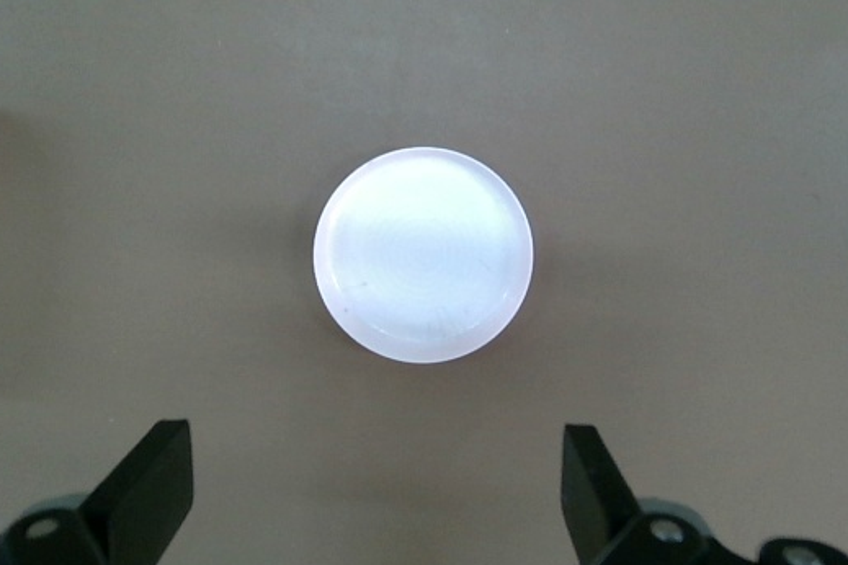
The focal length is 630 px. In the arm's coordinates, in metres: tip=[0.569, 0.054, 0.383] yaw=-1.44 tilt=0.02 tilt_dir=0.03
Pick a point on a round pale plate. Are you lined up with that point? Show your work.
Round pale plate: pixel (424, 249)
Going straight down, the gripper lands at: (407, 237)
Gap right in the image ≈ 0.013 m
Gap up in the image ≈ -0.010 m
Image right, in the arm's axes = (cos(yaw), sin(yaw)) = (cos(-1.44), sin(-1.44)) = (0.130, -0.991)
Image up, in the arm's axes = (-sin(yaw), cos(yaw)) = (0.991, 0.130)
Move = gap right × image right + gap up × image up = 0.013 × (0.130, -0.991) + (-0.010) × (0.991, 0.130) = (-0.008, -0.014) m
Target = tip + move = (0.569, 0.054) + (-0.008, -0.014) = (0.561, 0.040) m
Length of the move = √((-0.008)² + (-0.014)²) = 0.016 m
Lined up (within 0.02 m)? 0.016 < 0.02, so yes
